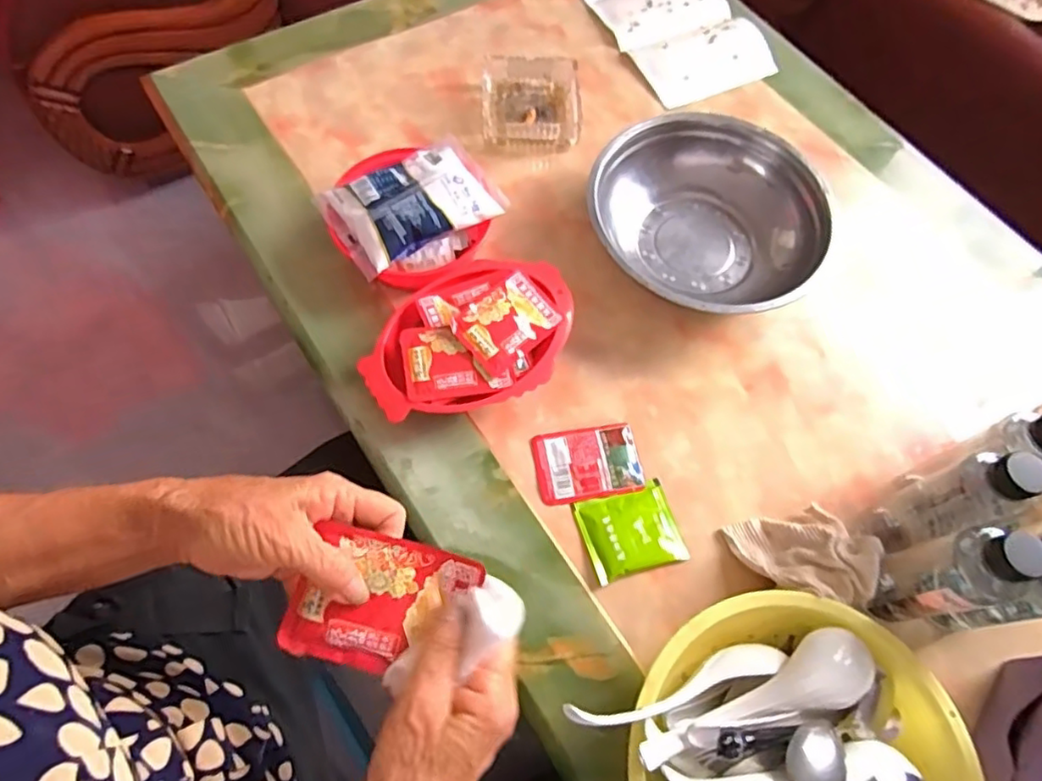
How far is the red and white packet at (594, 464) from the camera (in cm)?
60.1
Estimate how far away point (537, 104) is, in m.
0.765
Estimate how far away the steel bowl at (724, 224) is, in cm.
68.0
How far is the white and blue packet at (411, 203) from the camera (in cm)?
64.8
